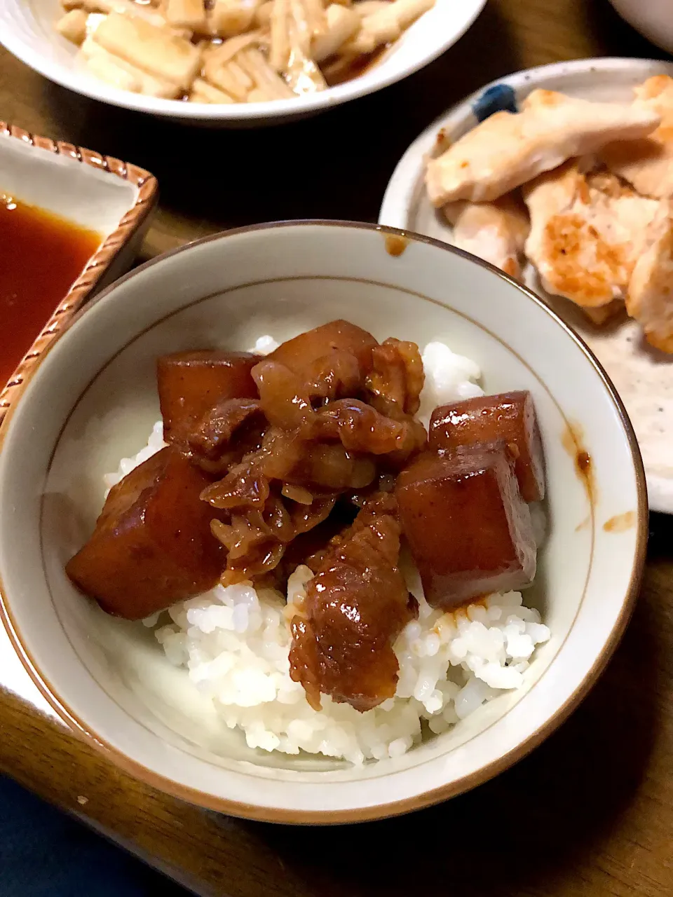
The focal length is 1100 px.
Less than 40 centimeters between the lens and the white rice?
Yep.
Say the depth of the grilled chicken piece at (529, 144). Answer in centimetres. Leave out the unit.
24.8
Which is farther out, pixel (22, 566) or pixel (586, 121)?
pixel (586, 121)
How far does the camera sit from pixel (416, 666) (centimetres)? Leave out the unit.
19.7
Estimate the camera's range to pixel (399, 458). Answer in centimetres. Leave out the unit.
19.8
